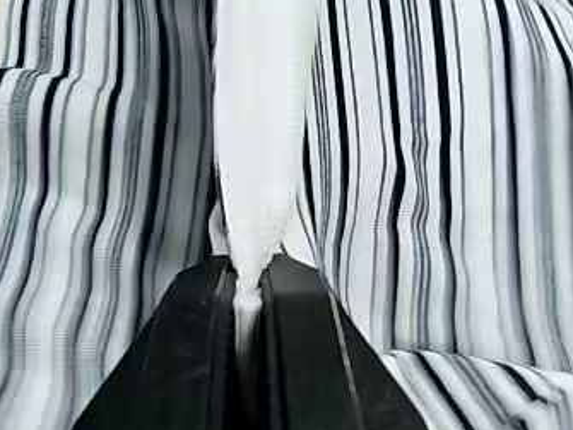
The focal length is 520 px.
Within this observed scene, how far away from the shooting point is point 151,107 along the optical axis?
0.181 m

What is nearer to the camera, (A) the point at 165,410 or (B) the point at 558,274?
(A) the point at 165,410

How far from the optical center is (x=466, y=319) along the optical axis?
15.6 centimetres

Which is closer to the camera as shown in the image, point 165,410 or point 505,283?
point 165,410

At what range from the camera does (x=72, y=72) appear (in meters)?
0.189

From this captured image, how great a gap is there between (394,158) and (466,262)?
0.041m

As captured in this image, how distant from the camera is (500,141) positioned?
7.19 inches

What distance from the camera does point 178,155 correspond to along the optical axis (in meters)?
0.174

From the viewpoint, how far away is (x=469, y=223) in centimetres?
17.0

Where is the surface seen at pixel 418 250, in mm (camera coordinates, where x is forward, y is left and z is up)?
(164, -41, -11)

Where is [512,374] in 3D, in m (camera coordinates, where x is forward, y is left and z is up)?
(0.144, -0.061, -0.043)

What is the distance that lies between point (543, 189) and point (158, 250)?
0.418ft

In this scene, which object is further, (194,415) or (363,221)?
(363,221)

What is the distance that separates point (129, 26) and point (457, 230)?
5.55 inches

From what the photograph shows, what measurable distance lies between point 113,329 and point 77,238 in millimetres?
33

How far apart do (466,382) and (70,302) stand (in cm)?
11.5

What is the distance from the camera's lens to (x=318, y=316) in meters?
0.070

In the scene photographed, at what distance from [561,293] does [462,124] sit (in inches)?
2.50

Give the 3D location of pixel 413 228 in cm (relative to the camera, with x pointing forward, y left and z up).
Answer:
(16.7, -4.0, -0.4)

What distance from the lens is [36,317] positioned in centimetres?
15.1

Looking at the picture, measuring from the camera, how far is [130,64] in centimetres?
18.9
